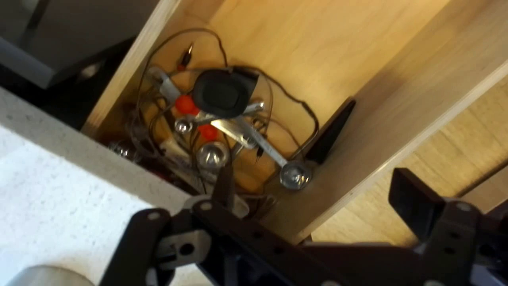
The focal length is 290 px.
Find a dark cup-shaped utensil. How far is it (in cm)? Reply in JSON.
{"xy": [220, 93], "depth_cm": 30.7}
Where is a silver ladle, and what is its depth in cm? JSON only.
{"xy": [296, 174], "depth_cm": 37.3}
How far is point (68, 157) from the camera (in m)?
0.208
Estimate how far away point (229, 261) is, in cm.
9.6
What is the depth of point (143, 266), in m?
0.084
